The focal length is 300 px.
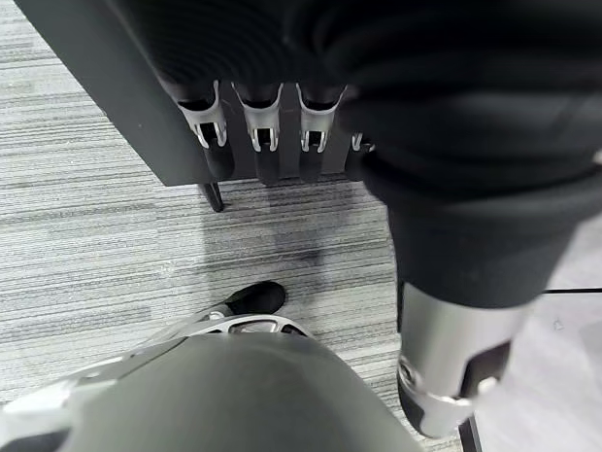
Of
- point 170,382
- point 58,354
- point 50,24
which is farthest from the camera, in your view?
point 58,354

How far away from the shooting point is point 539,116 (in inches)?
1.60

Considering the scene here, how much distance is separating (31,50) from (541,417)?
124.0cm

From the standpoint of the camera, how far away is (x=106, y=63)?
0.667 feet

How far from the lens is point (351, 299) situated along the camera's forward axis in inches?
25.43

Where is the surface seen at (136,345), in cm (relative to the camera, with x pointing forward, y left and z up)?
(59.4, 32.4, -23.6)

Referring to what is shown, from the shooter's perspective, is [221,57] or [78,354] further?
[78,354]

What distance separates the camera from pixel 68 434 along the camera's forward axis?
69 millimetres

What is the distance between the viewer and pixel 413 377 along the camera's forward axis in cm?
7.9

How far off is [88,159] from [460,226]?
791mm

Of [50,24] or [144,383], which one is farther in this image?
[50,24]

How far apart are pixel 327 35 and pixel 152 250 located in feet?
2.186

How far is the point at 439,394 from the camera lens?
77 millimetres

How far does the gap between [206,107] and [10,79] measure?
873mm

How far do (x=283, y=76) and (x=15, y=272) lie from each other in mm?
780

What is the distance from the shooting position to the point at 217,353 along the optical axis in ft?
0.349

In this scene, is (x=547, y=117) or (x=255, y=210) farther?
(x=255, y=210)

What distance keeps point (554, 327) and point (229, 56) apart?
1.818ft

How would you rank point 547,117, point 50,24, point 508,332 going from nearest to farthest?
point 547,117 < point 508,332 < point 50,24

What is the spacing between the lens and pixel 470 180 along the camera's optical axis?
0.050 meters

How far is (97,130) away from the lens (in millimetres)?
682

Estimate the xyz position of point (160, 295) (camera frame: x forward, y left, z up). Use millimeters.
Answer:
(617, 285, -143)

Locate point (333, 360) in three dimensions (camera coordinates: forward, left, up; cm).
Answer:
(11.8, -1.3, -5.3)
